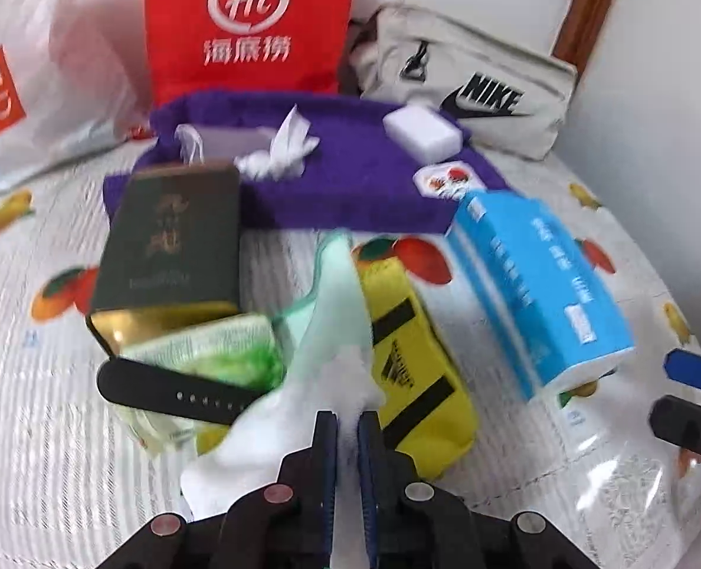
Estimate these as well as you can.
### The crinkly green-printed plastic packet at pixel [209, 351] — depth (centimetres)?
15.3 centimetres.

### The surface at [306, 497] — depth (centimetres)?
7.4 centimetres.

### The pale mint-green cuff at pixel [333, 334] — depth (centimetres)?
13.9 centimetres.

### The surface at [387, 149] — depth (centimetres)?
38.6 centimetres.

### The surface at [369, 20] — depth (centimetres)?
41.5 centimetres.

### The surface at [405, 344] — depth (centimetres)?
17.8 centimetres.

